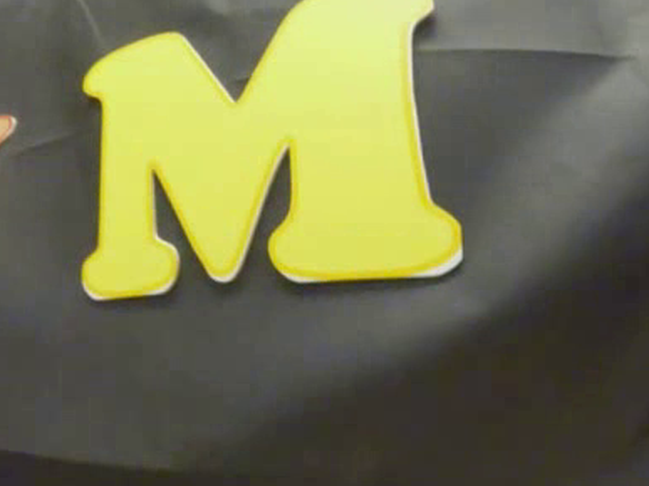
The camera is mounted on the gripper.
[request] Give me the depth of the surface at column 467, row 351. Report lengths in centimeters.
[reply] approximately 36.5cm
[request] Determine the distance from the surface at column 25, row 406 to the surface at column 560, row 317. Report lengths in centimeters.
[reply] approximately 48.3cm
[request] The surface at column 25, row 406 vs the surface at column 560, row 317: how much deeper into the scene is the first? Report lengths in centimeters.
[reply] approximately 8.8cm
[request] is the surface at column 532, row 418 nearer to camera compared to the surface at column 188, row 104
True or false?
[reply] true
[request] Give the depth of the surface at column 5, row 252 relative to the camera. Report lengths in centimeters.
[reply] approximately 49.0cm
[request] What is the depth value of the surface at column 0, row 144? Report lengths in centimeters.
[reply] approximately 53.9cm
